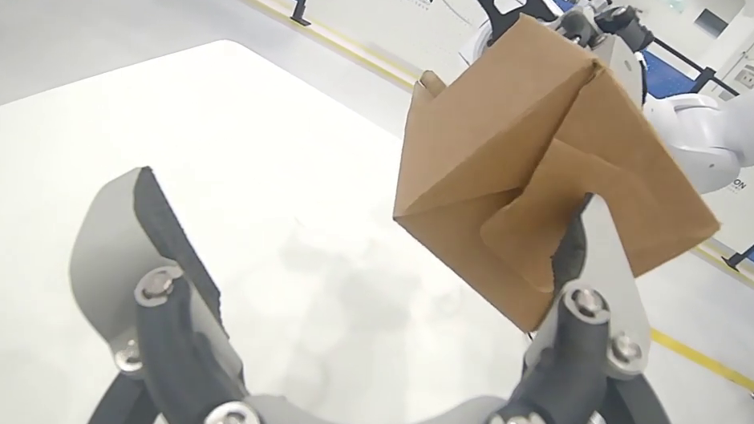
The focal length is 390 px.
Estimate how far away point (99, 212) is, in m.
0.082
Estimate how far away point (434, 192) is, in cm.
12.8
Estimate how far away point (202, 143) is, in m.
0.446
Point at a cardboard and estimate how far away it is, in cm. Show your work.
Location: (504, 149)
Edges: (429, 249), (638, 106)
Apparent size = √((638 - 429)² + (249 - 106)²) = 253 px
Actual size ≈ 8.0 cm
Distance from the camera = focal length × actual size / apparent size = 390 × 8.0 / 253 = 12.3 cm
